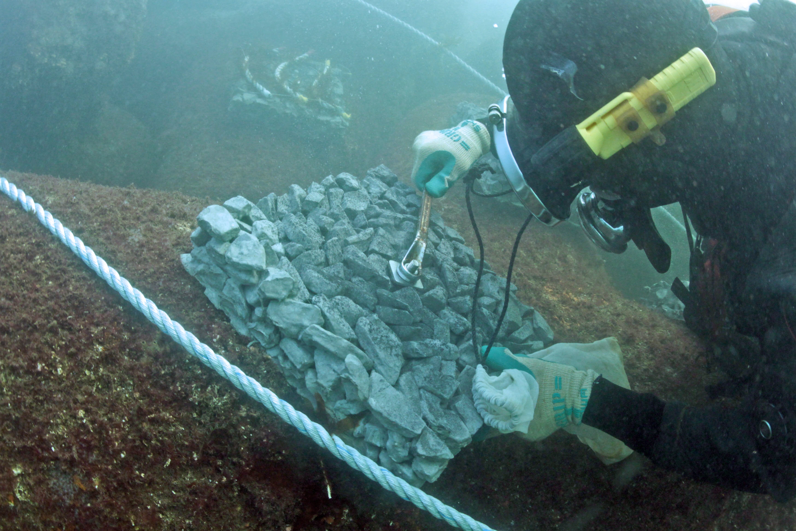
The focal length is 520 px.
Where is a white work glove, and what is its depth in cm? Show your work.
Position in the image: (573, 392)
Edges: (562, 344), (603, 462)
Span in the image = sqrt((603 - 562)**2 + (462 - 344)**2) = 125 px
True span ~ 16.4 cm
Distance = focal length * true span / span in the image = 520 * 16.4 / 125 = 68.2 cm
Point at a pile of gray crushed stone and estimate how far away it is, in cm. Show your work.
Position in the image: (363, 312)
Edges: (226, 204), (481, 420)
Span in the image = sqrt((481 - 226)**2 + (420 - 204)**2) = 334 px
True span ~ 45.8 cm
Distance = focal length * true span / span in the image = 520 * 45.8 / 334 = 71.3 cm
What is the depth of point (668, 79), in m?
0.498
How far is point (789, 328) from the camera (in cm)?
52.6
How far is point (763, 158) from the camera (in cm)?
56.5
